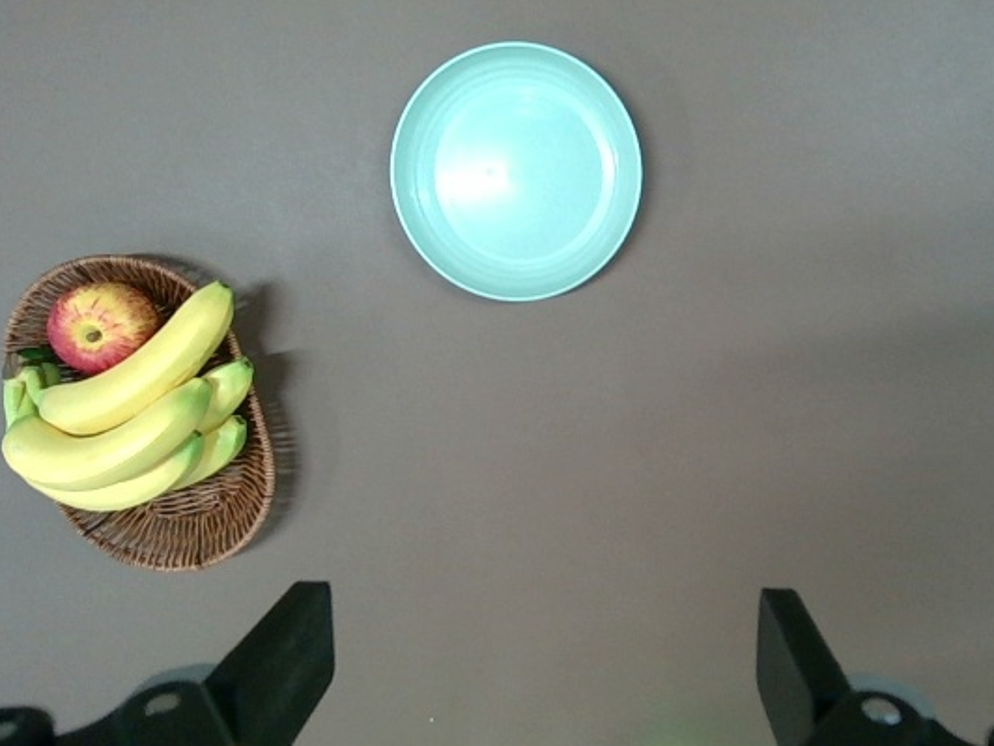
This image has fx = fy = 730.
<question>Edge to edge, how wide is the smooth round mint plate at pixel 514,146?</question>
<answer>Around 19.7 cm.</answer>
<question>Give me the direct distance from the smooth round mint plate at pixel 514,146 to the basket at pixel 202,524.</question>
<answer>Around 43.4 cm.</answer>
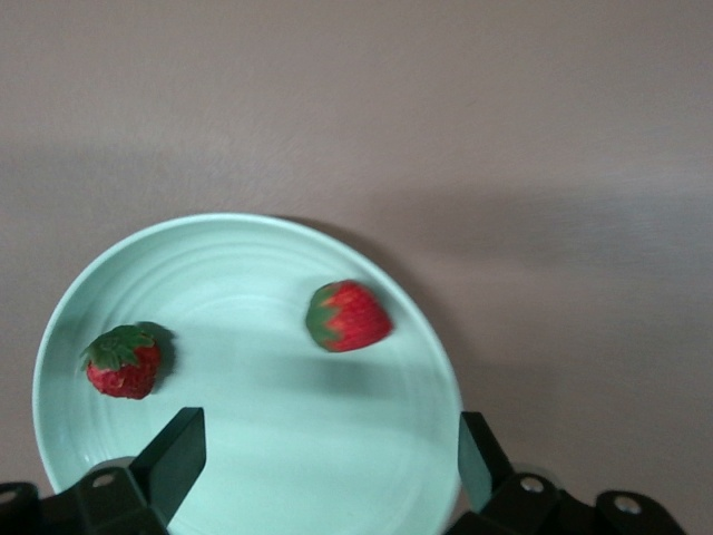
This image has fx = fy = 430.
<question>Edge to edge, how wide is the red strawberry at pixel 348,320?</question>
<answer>Around 3.2 cm.</answer>
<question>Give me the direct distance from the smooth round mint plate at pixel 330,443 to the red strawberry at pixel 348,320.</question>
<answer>Around 7.2 cm.</answer>
